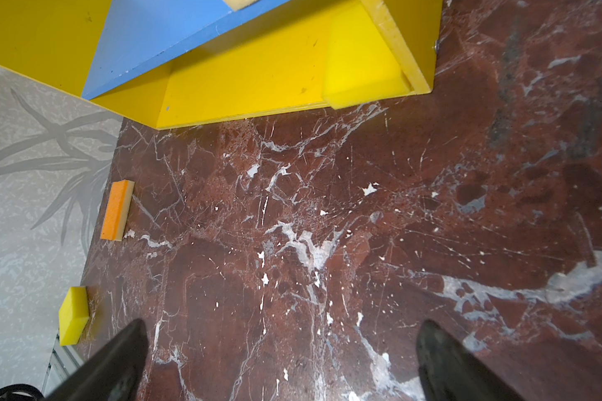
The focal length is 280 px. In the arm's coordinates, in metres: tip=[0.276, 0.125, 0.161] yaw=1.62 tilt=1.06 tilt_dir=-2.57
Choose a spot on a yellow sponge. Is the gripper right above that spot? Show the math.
Yellow sponge: pixel (360, 63)
Going straight down, the gripper lands at: (416, 310)
Offset right in the image ~ 0.001 m
Offset up in the image ~ 0.181 m
Image right, in the arm's axes = (cos(yaw), sin(yaw)) = (cos(1.62), sin(1.62)) = (-0.049, 0.999)
Image up, in the arm's axes = (-sin(yaw), cos(yaw)) = (-0.999, -0.049)
Move = offset right * image right + offset up * image up = 0.001 * (-0.049, 0.999) + 0.181 * (-0.999, -0.049) = (-0.181, -0.008) m
Target = tip + move = (0.276, 0.125) + (-0.181, -0.008) = (0.095, 0.117) m
Distance to move = sqrt((-0.181)**2 + (-0.008)**2) = 0.181 m
Lined up (within 0.02 m)? 0.181 >= 0.02, so no
